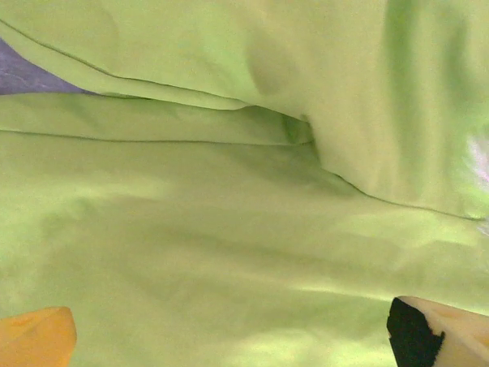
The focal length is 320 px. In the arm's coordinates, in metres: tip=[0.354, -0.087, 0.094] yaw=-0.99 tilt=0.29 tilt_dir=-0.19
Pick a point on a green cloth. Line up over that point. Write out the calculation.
Green cloth: pixel (189, 214)
Going straight down, the gripper lands at: (200, 225)
Gap right in the picture ≈ -0.006 m
Gap up in the picture ≈ 0.006 m
Picture right, in the arm's axes = (cos(yaw), sin(yaw)) = (cos(-0.99), sin(-0.99)) = (0.549, -0.836)
Picture up, in the arm's axes = (-sin(yaw), cos(yaw)) = (0.836, 0.549)
Move = gap right × picture right + gap up × picture up = -0.006 × (0.549, -0.836) + 0.006 × (0.836, 0.549) = (0.002, 0.008) m
Goal = tip + move = (0.354, -0.087) + (0.002, 0.008) = (0.356, -0.079) m
Length of the move = √(0.002² + 0.008²) = 0.008 m
Lined up before the move (within 0.02 m)? 0.008 < 0.02, so yes
